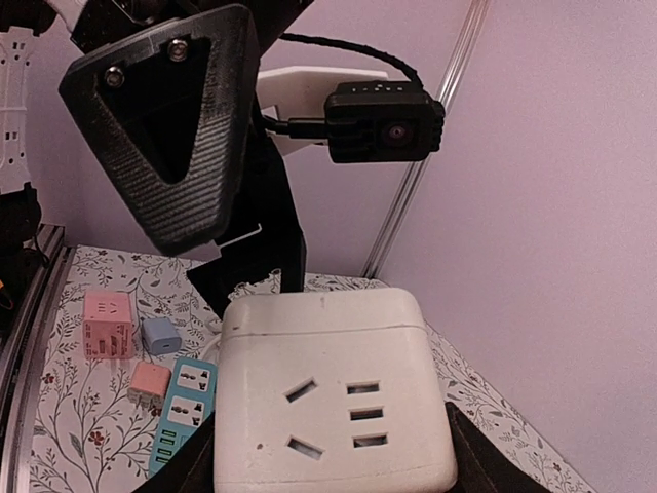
> Need depth of the spot at pixel 245,467 from the camera.
A. 3.4 cm
B. 11.1 cm
C. 20.1 cm
D. 6.1 cm
D.
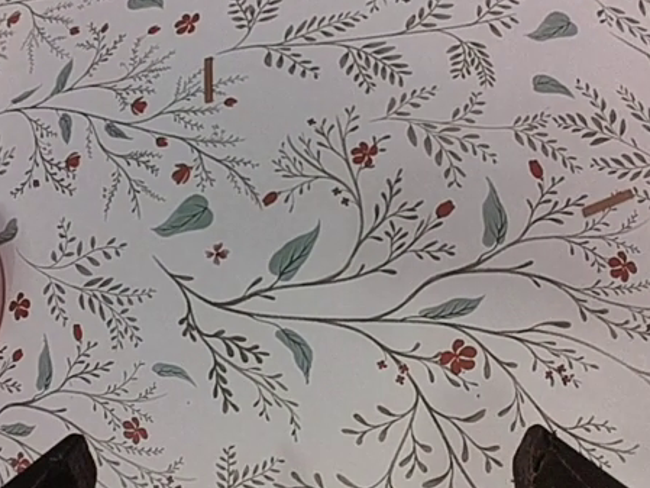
> Need depth of the spot at pixel 251,326 from the camera.
A. 35.3 cm
B. 23.1 cm
C. 54.0 cm
B.
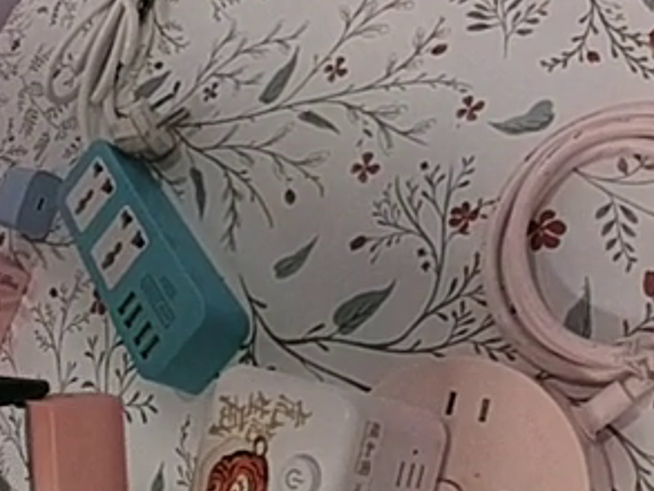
> Need depth of the spot at pixel 121,25 from the camera.
A. 12.3 cm
B. 47.9 cm
C. 24.2 cm
D. 6.2 cm
B.
